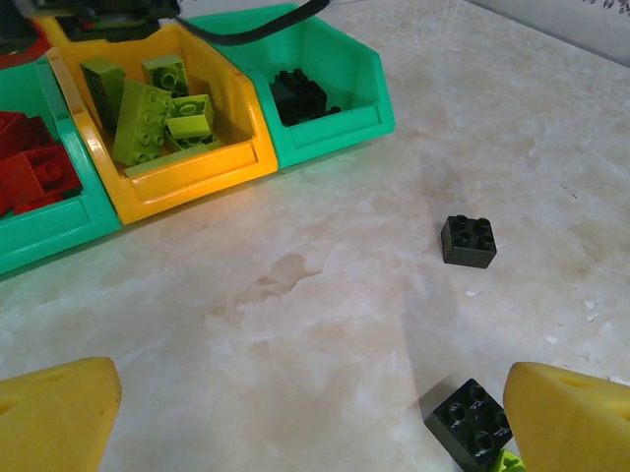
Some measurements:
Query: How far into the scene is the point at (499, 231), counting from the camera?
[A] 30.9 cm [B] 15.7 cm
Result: A
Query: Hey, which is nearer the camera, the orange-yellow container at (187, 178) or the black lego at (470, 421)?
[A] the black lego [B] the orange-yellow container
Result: A
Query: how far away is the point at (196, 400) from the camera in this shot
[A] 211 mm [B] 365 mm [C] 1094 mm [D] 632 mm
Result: A
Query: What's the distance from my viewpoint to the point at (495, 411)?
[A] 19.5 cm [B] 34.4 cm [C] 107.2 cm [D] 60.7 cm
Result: A
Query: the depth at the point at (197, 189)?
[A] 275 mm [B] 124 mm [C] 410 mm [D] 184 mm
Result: A
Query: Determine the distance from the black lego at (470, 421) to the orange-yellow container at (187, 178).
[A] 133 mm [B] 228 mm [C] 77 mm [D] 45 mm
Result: B
